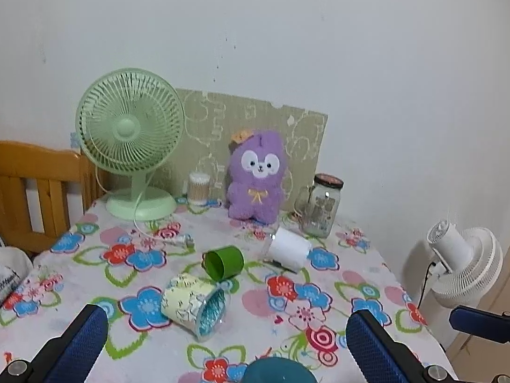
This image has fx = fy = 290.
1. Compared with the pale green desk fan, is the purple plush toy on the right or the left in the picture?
Right.
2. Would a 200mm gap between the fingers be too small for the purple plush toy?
No.
